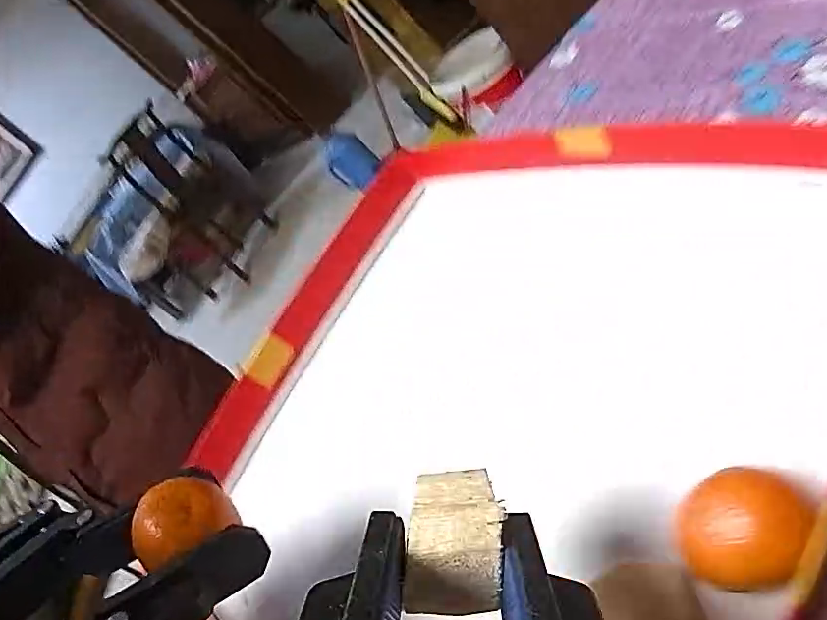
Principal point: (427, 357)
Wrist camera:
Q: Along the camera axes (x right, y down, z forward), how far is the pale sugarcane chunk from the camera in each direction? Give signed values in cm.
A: 0.1, 3.1, 11.0
